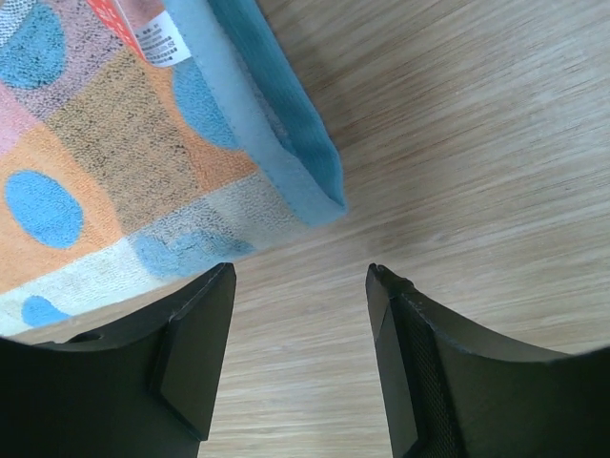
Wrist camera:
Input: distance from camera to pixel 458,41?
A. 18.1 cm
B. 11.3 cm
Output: B. 11.3 cm
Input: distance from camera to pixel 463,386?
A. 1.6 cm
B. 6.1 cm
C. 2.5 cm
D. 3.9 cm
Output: B. 6.1 cm
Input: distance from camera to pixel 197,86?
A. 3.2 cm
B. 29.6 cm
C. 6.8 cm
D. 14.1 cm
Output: D. 14.1 cm
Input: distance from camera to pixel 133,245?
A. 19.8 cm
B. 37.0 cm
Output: A. 19.8 cm
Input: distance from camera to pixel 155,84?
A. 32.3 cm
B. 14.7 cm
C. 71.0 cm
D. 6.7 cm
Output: B. 14.7 cm
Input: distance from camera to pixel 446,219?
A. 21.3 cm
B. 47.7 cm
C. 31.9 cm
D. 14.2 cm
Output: D. 14.2 cm
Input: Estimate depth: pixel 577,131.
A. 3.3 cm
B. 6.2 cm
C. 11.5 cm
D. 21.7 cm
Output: C. 11.5 cm
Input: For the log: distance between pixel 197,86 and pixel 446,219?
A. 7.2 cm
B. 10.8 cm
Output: B. 10.8 cm
